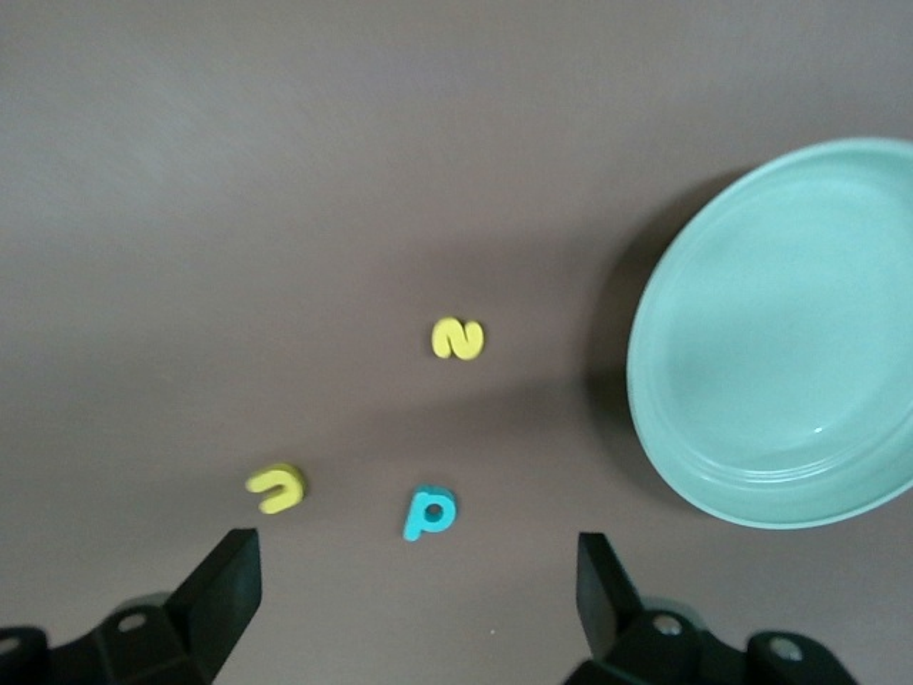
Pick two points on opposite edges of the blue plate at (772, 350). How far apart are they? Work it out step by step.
Real span ≈ 19.1 cm
Opposite edges: (770, 163), (770, 527)
Span in pixels = 527 - 163 = 364 px
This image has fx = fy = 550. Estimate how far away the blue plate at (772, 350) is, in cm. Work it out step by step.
Distance = focal length × real span / span in pixels = 550 × 19.1 / 364 = 28.9 cm
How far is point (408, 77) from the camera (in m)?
0.25
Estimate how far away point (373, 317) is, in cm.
27.7
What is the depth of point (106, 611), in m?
0.31
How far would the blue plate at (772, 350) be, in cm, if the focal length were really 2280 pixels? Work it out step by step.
Distance = focal length × real span / span in pixels = 2280 × 19.1 / 364 = 119.6 cm
